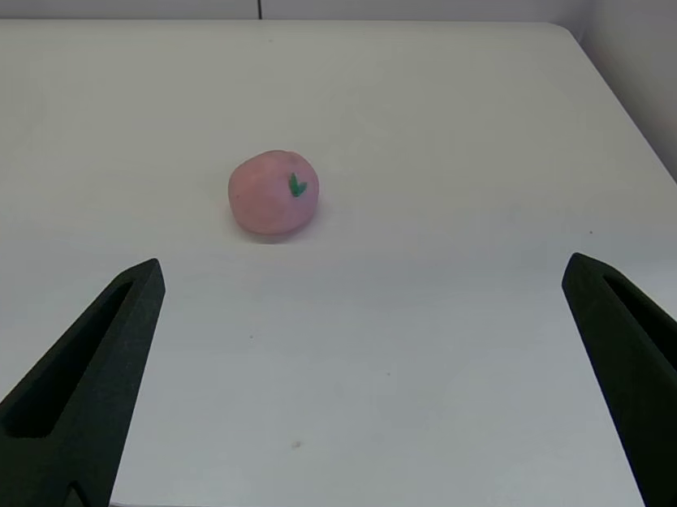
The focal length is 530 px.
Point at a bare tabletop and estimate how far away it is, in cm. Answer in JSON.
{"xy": [361, 390], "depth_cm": 28.3}
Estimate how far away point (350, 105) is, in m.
0.49
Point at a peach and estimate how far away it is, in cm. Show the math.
Location: (273, 193)
Edges: (230, 209), (318, 180)
Apparent span = √((318 − 230)² + (209 − 180)²) = 93 px
Actual span ≈ 6.3 cm
Depth = focal length × actual span ÷ apparent span = 530 × 6.3 ÷ 93 = 35.9 cm
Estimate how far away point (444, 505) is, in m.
0.24
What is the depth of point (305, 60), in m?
0.56
